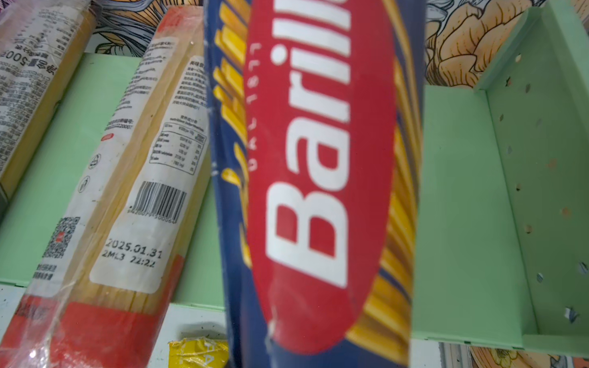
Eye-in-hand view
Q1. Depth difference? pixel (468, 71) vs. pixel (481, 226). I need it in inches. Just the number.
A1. 4.4

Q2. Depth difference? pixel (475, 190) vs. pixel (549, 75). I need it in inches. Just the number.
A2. 1.3

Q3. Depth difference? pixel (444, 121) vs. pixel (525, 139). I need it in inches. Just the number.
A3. 1.7

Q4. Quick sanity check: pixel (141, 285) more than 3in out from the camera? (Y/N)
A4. Y.

